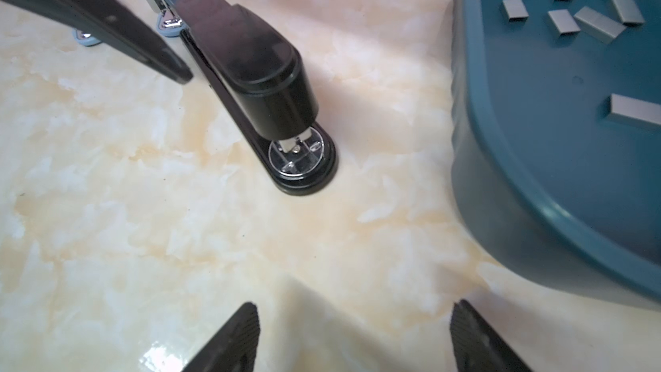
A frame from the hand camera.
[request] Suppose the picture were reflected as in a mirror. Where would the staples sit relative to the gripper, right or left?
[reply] Left
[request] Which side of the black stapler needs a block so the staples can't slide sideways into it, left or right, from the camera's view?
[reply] Right
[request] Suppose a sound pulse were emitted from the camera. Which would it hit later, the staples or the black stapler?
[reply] The staples
